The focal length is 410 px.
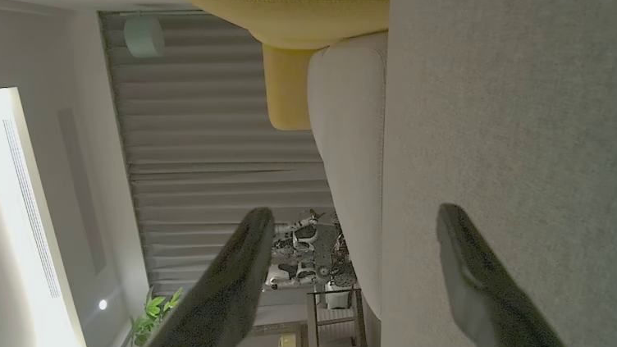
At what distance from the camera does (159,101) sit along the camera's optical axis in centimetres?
392.3

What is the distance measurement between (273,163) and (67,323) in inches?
89.24

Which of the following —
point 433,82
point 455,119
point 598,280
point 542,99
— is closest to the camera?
point 598,280

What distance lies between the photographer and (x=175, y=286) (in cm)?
446.9

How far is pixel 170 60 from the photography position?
3821mm

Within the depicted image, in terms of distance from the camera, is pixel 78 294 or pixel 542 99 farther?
pixel 78 294

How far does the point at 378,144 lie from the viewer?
0.686m

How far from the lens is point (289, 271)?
4067mm

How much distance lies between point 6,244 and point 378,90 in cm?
345.3

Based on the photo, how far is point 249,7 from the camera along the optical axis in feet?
1.916

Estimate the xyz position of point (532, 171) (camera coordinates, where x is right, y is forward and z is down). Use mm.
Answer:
(94, 160, -1)

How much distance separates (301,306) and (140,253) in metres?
1.765

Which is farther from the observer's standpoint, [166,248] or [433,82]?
[166,248]

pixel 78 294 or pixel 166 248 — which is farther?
pixel 166 248

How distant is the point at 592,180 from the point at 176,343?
137 mm

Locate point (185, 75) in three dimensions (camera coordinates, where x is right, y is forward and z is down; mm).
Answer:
(-1112, 3856, -892)

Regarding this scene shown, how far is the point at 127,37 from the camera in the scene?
3.151 m

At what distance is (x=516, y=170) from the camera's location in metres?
0.172

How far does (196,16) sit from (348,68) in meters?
3.200

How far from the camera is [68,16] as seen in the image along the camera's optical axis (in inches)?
143.98

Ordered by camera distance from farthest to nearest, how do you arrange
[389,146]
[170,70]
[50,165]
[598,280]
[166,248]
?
[166,248] > [170,70] > [50,165] > [389,146] > [598,280]

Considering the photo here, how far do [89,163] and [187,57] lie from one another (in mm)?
1377

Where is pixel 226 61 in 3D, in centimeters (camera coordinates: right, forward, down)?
(-73.7, 381.9, -101.8)
